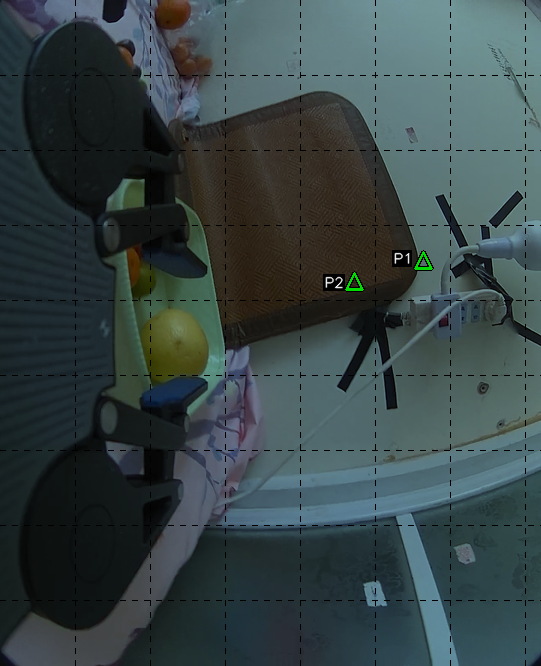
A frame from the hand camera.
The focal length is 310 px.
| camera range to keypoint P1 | 441 mm |
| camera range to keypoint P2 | 440 mm |
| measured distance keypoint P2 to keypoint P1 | 124 mm |
